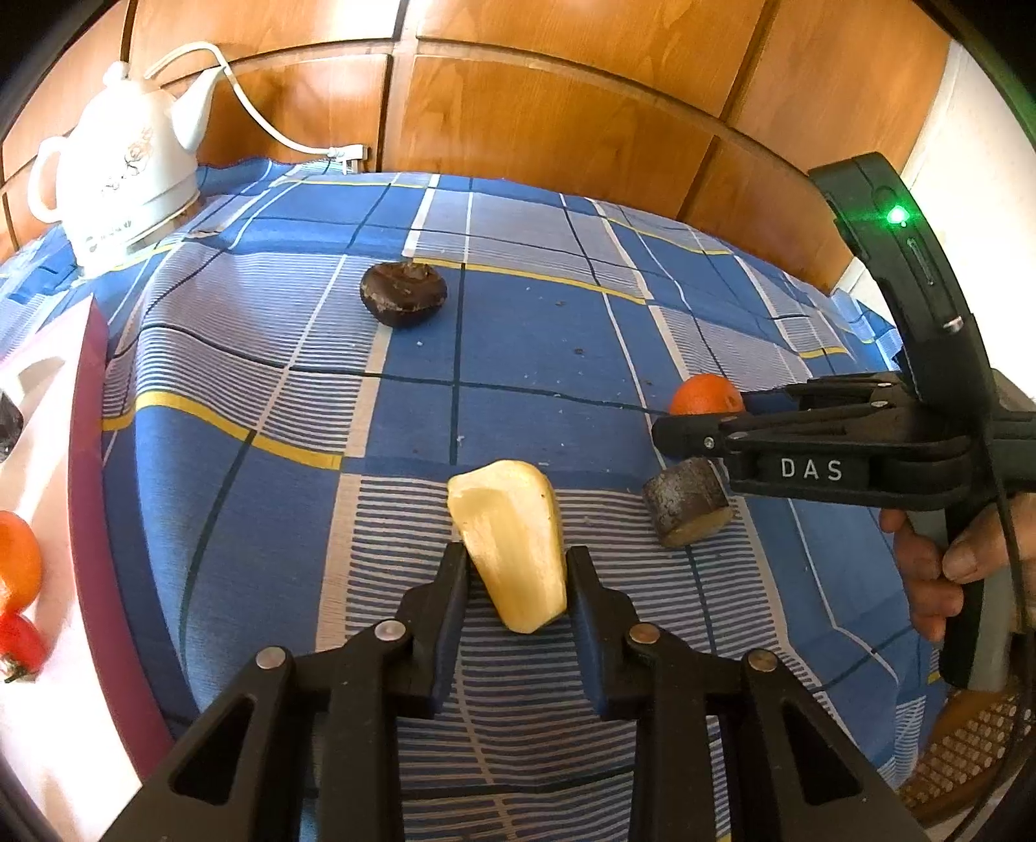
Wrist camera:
For a time-of-flight sensor at the lens, would the dark wrinkled fruit near (401, 293) or the pale yellow fruit wedge near (505, 515) return its echo earlier? Answer the dark wrinkled fruit near (401, 293) or the pale yellow fruit wedge near (505, 515). the pale yellow fruit wedge
Which would a tape measure from the camera show a bigger reading for, the pale yellow fruit wedge near (505, 515) or the dark wrinkled fruit near (401, 293)? the dark wrinkled fruit
